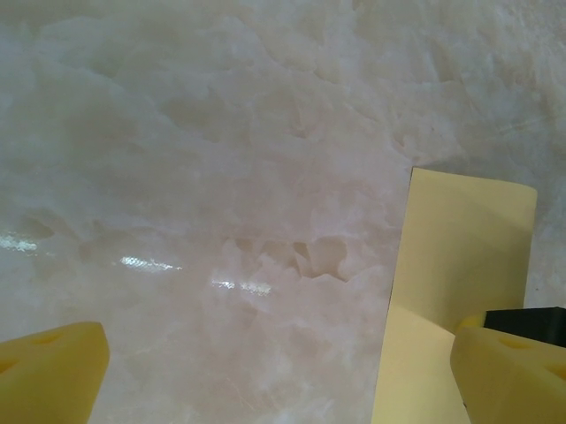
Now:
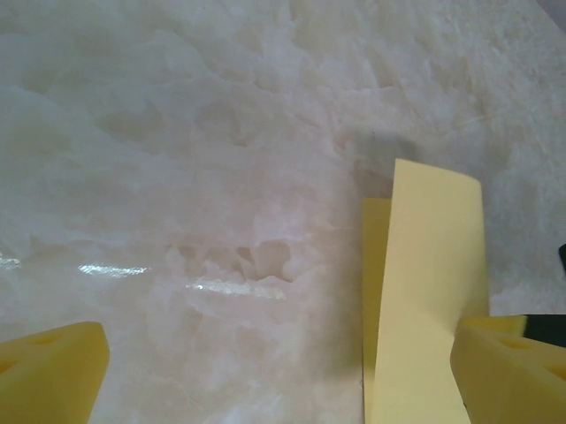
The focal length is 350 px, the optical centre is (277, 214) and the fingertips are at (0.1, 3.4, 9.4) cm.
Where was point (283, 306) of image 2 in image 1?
[337, 307]
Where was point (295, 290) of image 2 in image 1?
[350, 290]
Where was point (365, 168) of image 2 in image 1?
[424, 165]
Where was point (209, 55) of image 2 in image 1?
[270, 42]
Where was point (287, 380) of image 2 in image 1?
[340, 384]
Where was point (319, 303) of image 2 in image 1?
[373, 305]
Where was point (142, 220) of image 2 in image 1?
[201, 209]
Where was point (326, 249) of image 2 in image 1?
[382, 249]
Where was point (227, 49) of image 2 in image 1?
[289, 36]
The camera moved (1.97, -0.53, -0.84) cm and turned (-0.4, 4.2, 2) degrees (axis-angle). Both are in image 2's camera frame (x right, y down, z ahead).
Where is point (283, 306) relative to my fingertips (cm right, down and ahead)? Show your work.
Same point in image 1: (337, 307)
Lens distortion: small
Corrected for the turn = (337, 307) rotated by (0.4, -4.2, -2) degrees = (314, 302)
Parallax in x = 314 - 283 = 31 px
Pixels from centre = 314 - 277 = 37 px
Depth = (focal length × move right - pixels from centre × move ahead) / parallax = (350 × 1.97 - 37 × (-0.84)) / 31 = (689.5 - (-31.08)) / 31 = 720.58 / 31 = 23.2 cm
Right of the camera = (x - centre x) × depth / focal length = (283 - 277) × 23.2 / 350 = 0.4 cm
Down from the camera = (y - centre y) × depth / focal length = (306 - 214) × 23.2 / 350 = 6.1 cm
From the fingertips = (right, down, depth) - fingertips = (0.4, 6.1, 23.2) - (0.1, 3.4, 9.4) = (0.3, 2.7, 13.8) cm
Between the fingers? no
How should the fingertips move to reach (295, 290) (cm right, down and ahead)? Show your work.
Same point in image 1: (350, 290)
Lens distortion: small
Corrected for the turn = (350, 290) rotated by (0.4, -4.2, -2) degrees = (326, 284)
Parallax in x = 326 - 295 = 31 px
Pixels from centre = 326 - 277 = 49 px
Depth = (focal length × move right - pixels from centre × move ahead) / parallax = (350 × 1.97 - 49 × (-0.84)) / 31 = (689.5 - (-41.16)) / 31 = 730.66 / 31 = 23.6 cm
Right of the camera = (x - centre x) × depth / focal length = (295 - 277) × 23.6 / 350 = 1.2 cm
Down from the camera = (y - centre y) × depth / focal length = (290 - 214) × 23.6 / 350 = 5.1 cm
From the fingertips = (right, down, depth) - fingertips = (1.2, 5.1, 23.6) - (0.1, 3.4, 9.4) = (1.1, 1.7, 14.2) cm
Between the fingers? no
